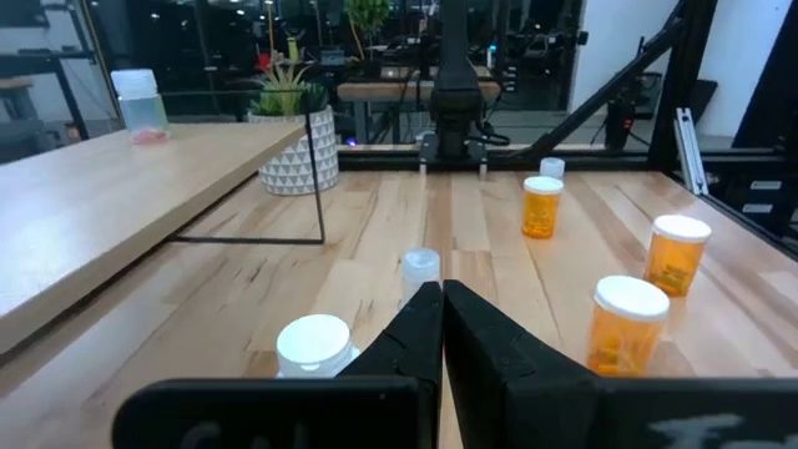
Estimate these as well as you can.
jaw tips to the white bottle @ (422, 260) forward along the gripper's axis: 21.3 centimetres
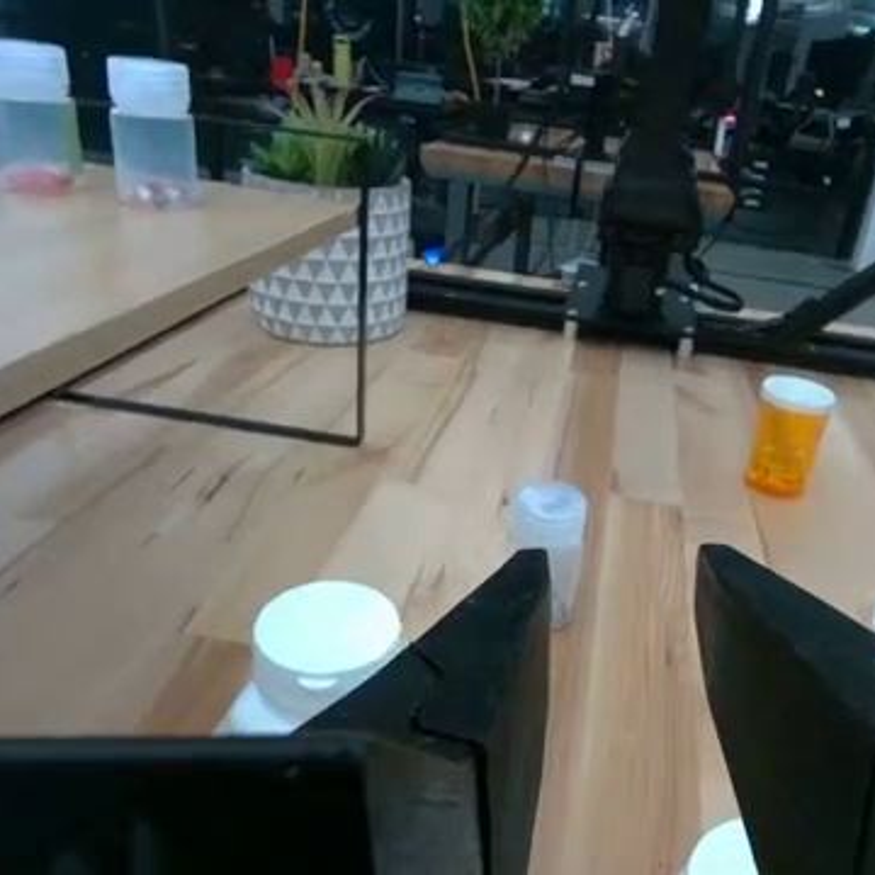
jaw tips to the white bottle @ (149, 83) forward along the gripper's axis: 27.3 centimetres
